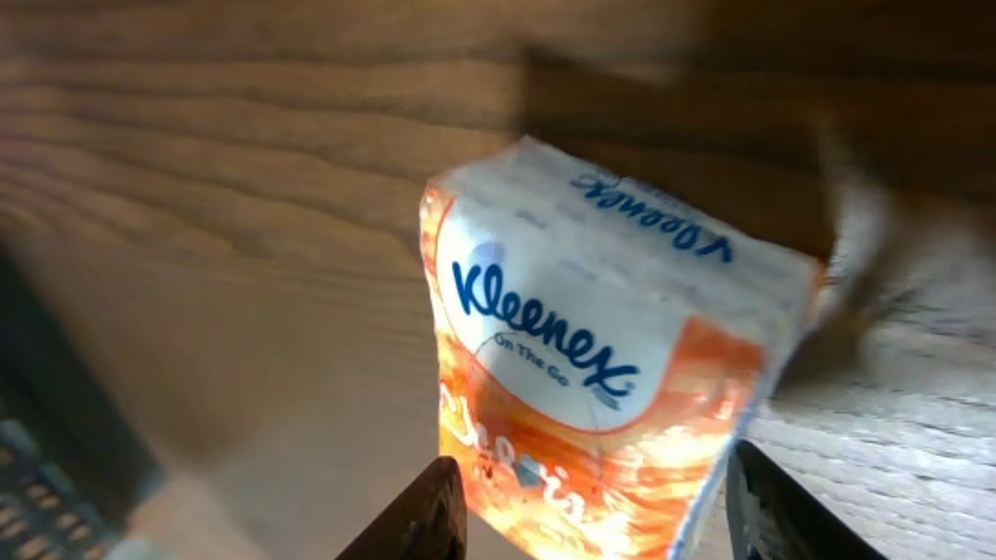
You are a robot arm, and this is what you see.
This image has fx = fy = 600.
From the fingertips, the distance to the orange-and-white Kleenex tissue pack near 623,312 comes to 3.8 centimeters.
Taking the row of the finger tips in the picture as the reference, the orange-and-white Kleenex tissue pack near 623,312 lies above it.
